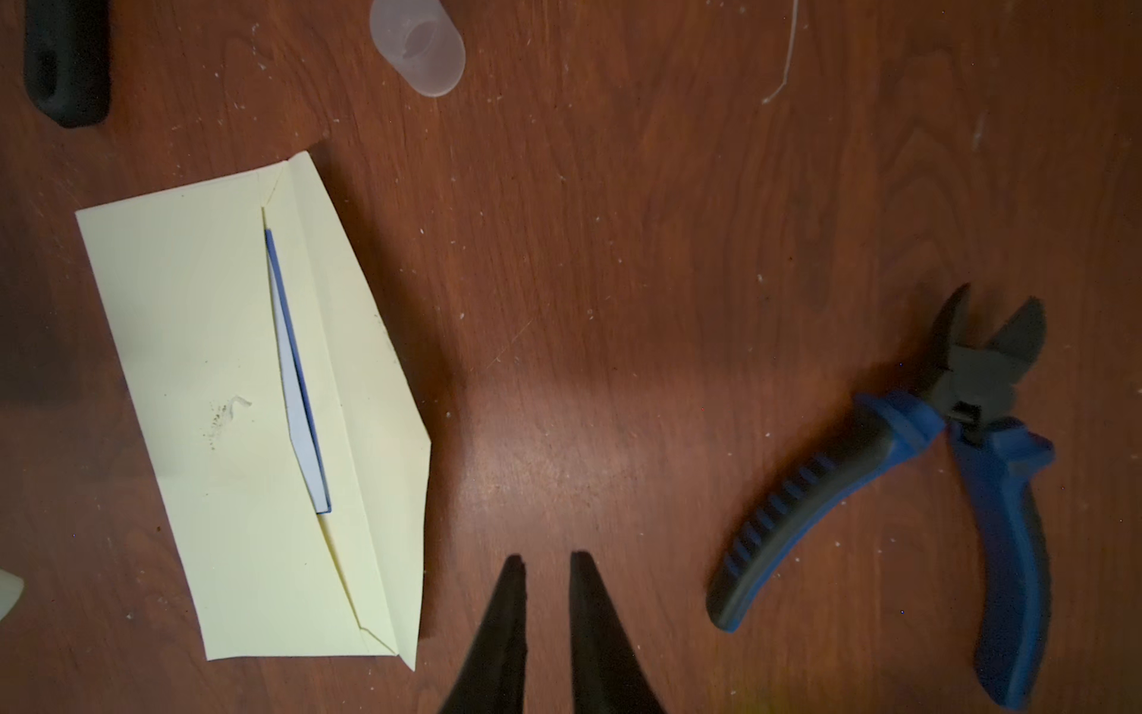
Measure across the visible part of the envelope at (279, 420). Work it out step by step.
Actual size ≈ 22.2 cm
Edges: (209, 181), (349, 654)
Size in the image = √((349 − 209)² + (654 − 181)²) = 493 px
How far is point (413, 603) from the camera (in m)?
0.194
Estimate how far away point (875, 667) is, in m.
0.172
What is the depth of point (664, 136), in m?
0.149
